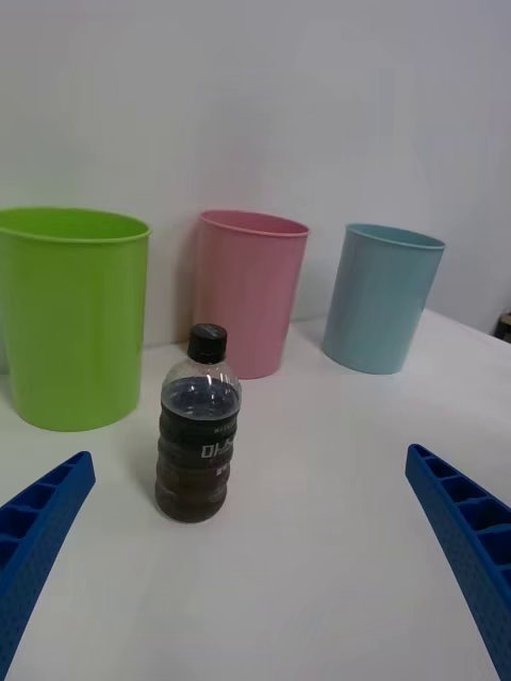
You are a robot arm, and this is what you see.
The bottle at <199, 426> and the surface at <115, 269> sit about 19 cm from each other.
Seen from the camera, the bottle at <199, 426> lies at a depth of 33 cm.
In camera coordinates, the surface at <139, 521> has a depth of 38 cm.
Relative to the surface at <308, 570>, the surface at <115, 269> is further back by 6 cm.
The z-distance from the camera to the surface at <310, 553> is 37 cm.
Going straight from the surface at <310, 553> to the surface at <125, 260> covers 33 cm.
